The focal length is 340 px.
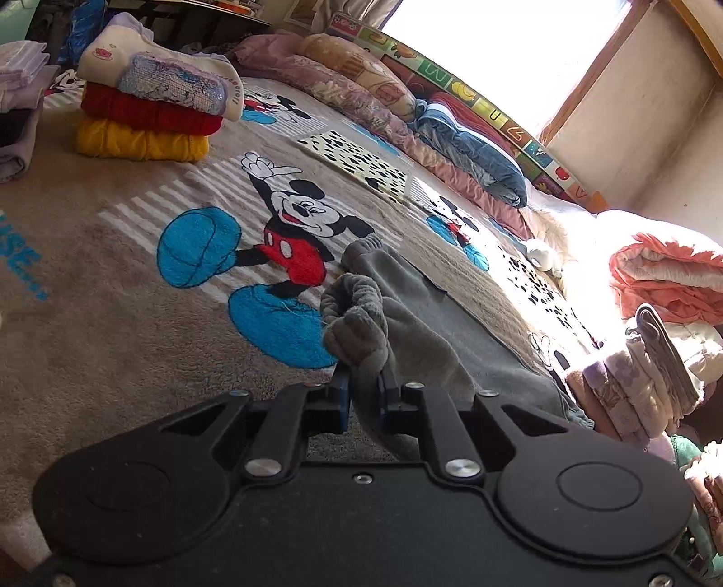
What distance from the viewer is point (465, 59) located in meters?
1.31

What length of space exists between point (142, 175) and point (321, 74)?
40.69 inches

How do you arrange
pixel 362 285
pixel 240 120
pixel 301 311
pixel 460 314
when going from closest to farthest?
1. pixel 362 285
2. pixel 301 311
3. pixel 460 314
4. pixel 240 120

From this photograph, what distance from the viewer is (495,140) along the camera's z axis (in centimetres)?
130.0

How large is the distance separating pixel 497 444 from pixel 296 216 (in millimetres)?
398

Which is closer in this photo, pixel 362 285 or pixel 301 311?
pixel 362 285

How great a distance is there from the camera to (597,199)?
1.49 meters

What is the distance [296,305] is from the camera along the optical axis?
30.9cm

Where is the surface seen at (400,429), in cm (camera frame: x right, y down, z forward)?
(1.1, 4.3, 9.8)

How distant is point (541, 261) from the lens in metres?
1.02

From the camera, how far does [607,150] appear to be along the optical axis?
53.23 inches

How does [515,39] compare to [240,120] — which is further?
[515,39]

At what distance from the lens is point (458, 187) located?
1177 mm

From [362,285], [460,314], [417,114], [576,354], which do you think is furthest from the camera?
[417,114]

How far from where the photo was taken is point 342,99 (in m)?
1.10

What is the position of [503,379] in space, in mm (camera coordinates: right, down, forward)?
(184, 116, 407)

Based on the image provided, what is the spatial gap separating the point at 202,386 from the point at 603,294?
43.75 inches

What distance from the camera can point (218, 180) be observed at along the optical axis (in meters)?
0.39

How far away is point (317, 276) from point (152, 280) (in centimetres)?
17.5

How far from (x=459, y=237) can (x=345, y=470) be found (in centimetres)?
74.3

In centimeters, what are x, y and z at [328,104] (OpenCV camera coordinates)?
(-12.8, -69.3, 111.7)

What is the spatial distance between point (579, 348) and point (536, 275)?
0.989ft

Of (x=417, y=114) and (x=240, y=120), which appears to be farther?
(x=417, y=114)
